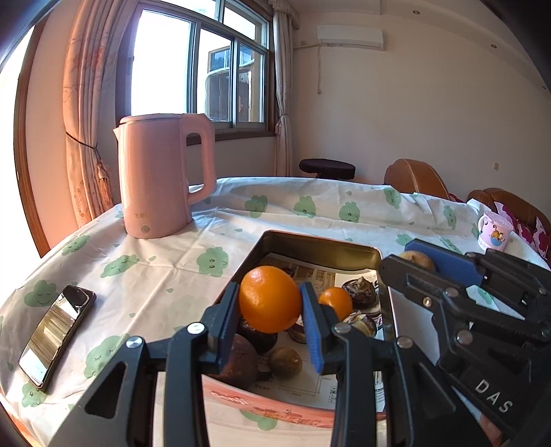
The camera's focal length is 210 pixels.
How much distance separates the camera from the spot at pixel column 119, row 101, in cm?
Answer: The spot at pixel column 119, row 101 sits about 67.2 cm away.
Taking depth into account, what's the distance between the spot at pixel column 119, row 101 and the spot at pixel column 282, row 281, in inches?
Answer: It comes to 45.1 in.
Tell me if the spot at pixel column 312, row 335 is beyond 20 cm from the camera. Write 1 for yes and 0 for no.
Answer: 0
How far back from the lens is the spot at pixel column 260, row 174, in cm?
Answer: Estimated at 212.9 cm.
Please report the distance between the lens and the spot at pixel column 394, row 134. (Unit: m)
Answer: About 1.901 m.
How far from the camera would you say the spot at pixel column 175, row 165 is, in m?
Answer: Somewhere near 0.319 m.
